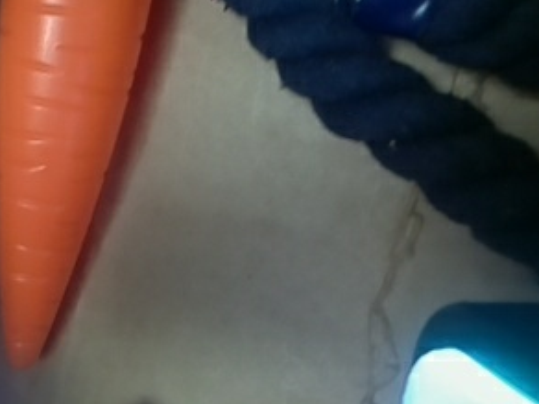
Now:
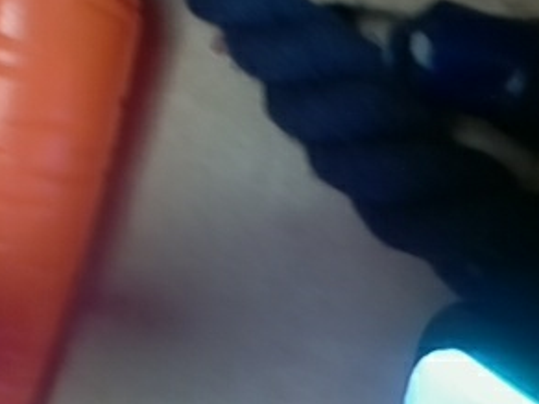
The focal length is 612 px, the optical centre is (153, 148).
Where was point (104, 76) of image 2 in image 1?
[127, 16]
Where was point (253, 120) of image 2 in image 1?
[241, 50]
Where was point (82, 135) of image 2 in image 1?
[111, 60]
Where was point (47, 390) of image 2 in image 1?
[82, 267]
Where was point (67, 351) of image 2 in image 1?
[98, 236]
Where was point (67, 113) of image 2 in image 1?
[100, 43]
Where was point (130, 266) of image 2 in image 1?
[147, 168]
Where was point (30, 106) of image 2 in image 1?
[73, 37]
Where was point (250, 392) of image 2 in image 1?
[239, 259]
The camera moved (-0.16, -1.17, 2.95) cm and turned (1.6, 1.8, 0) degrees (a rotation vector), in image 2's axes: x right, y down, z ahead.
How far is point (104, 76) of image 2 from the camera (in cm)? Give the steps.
Match in image 1: (127, 16)
Lens distortion: small
Without the rotation = (127, 16) rotated by (-1.6, -1.8, 0) degrees = (108, 34)
Disparity in y = 34 − 76 = -42 px
Pixels from centre = 34 − 148 = -114 px
Depth = (focal length × move down − pixels from centre × move ahead) / disparity = (612 × (-1.17) − (-114) × 2.95) / (-42) = (-716.04 − (-336.3)) / (-42) = -379.74 / (-42) = 9.0 cm
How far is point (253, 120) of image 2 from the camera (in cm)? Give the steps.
Match in image 1: (241, 50)
Lens distortion: small
Without the rotation = (241, 50) rotated by (-1.6, -1.8, 0) degrees = (221, 68)
Disparity in y = 68 − 120 = -52 px
Pixels from centre = 68 − 148 = -80 px
Depth = (focal length × move down − pixels from centre × move ahead) / disparity = (612 × (-1.17) − (-80) × 2.95) / (-52) = (-716.04 − (-236)) / (-52) = -480.04 / (-52) = 9.2 cm
